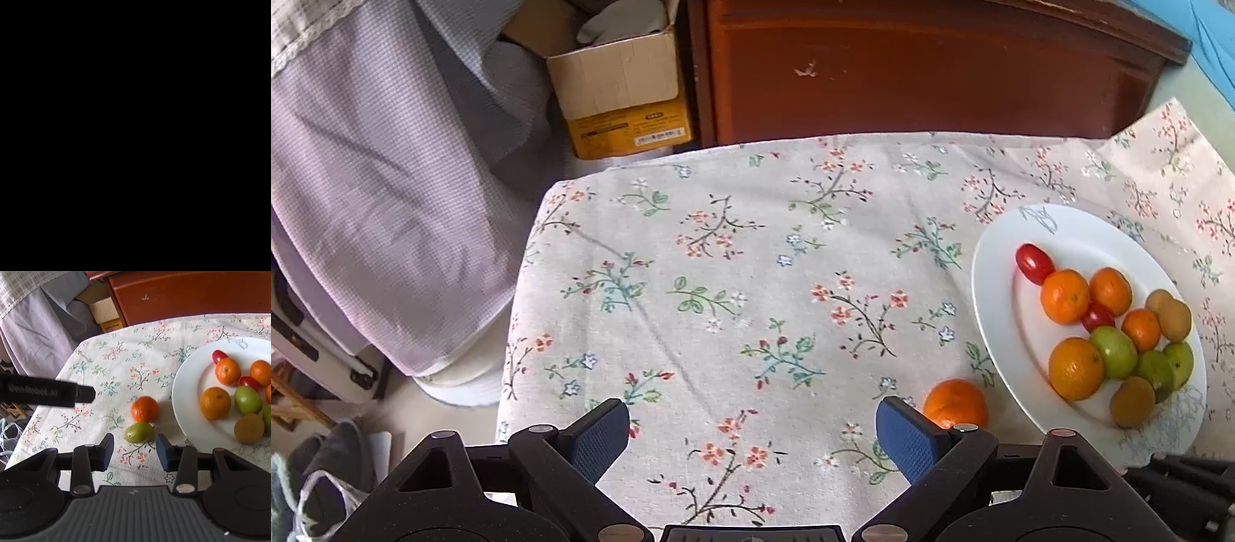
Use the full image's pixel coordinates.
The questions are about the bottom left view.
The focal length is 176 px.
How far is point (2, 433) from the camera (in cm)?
52.4
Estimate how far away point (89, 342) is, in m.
0.395
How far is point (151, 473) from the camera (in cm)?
16.2
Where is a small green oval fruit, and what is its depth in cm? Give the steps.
Position in the image: (138, 432)
Endpoints: (124, 434), (153, 431)
Span in pixels = √((153 − 124)² + (434 − 431)²) = 29 px
Physical span ≈ 3.2 cm
Depth = focal length × physical span ÷ span in pixels = 176 × 3.2 ÷ 29 = 19.4 cm
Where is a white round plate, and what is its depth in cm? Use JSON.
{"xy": [185, 412], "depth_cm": 18.2}
